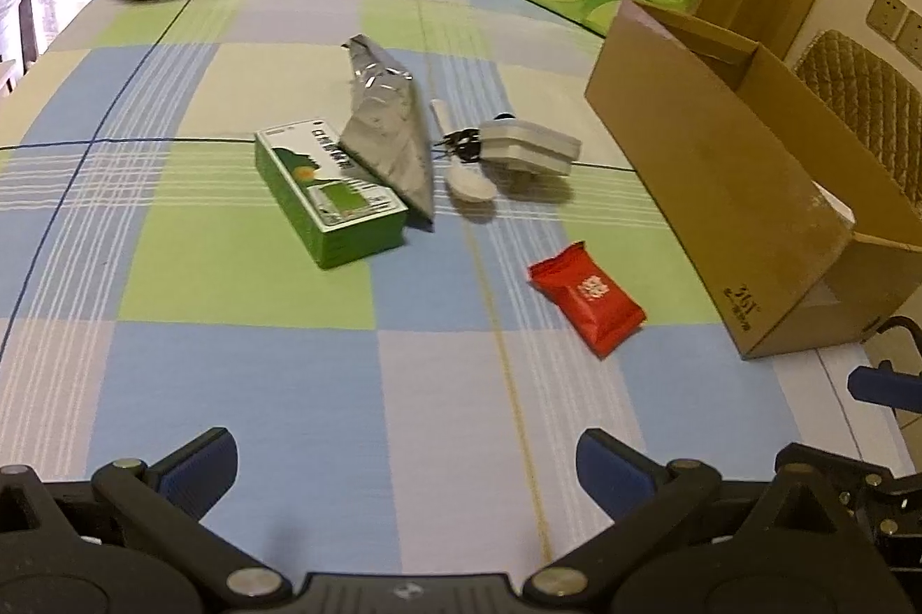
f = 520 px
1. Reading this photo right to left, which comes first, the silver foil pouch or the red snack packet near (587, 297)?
The red snack packet
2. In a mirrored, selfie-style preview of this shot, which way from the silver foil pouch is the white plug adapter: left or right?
Left
